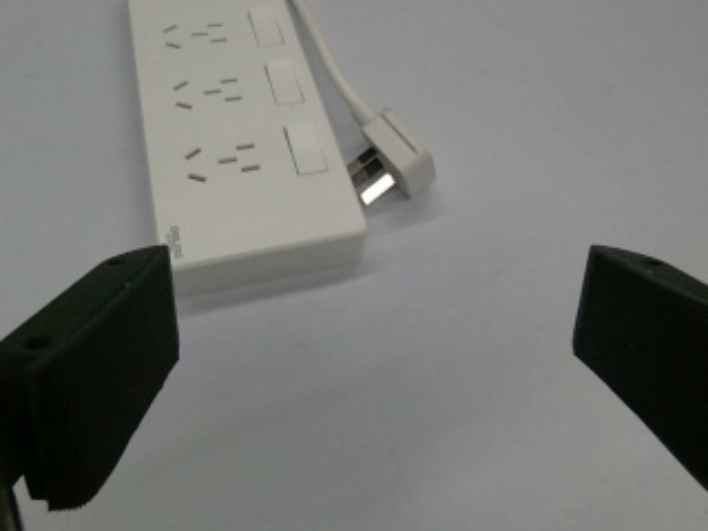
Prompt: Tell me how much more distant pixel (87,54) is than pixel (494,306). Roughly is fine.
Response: Close to 5 cm.

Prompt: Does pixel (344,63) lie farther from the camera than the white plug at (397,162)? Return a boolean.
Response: true

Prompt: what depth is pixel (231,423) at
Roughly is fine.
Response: Approximately 18 cm.

